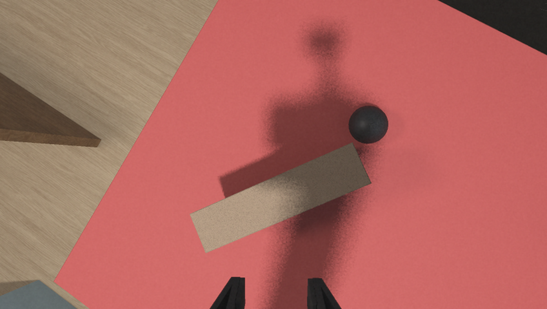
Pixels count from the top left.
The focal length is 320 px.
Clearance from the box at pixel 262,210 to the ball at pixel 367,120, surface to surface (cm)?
2.2 cm

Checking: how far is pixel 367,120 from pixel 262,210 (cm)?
19.9 cm

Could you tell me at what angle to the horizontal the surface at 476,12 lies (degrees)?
90°

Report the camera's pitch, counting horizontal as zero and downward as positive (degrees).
82°

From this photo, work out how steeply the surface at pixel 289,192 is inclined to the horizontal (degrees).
0°

